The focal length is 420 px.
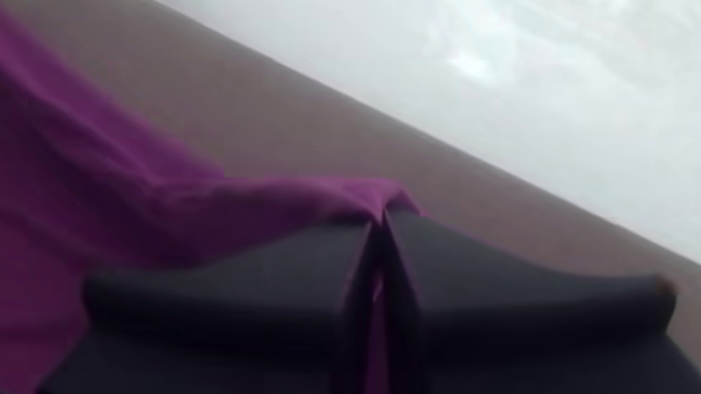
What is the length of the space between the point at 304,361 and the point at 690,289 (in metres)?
0.283

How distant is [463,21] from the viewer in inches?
15.74

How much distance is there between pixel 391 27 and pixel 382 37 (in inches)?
0.86

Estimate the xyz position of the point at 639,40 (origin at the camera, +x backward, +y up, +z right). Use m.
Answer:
(-0.301, 0.131, 0.266)

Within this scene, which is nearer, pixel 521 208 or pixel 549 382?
pixel 549 382

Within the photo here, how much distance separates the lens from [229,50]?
29.0cm

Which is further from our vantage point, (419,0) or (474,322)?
(419,0)

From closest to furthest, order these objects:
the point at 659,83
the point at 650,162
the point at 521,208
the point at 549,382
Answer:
the point at 549,382
the point at 521,208
the point at 659,83
the point at 650,162

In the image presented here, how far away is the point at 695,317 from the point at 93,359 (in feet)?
0.993

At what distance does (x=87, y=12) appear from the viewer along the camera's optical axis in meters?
0.314

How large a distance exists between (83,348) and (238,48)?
0.938ft

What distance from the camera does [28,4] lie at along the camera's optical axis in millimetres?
326

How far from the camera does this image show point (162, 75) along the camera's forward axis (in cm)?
28.0

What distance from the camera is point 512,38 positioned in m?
0.383

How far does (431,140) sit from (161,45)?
0.220 metres

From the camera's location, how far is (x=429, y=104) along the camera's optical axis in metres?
0.518

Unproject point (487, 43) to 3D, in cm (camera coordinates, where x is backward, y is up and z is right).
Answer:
(-40.5, 15.9, 14.4)

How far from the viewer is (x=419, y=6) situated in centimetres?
41.4

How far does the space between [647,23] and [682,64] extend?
0.055m

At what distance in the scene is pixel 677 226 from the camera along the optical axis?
0.427 m

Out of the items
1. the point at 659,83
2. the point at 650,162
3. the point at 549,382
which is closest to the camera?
the point at 549,382

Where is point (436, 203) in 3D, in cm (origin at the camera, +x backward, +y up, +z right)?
(-24.0, -0.5, 4.9)

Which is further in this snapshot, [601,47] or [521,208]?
[601,47]
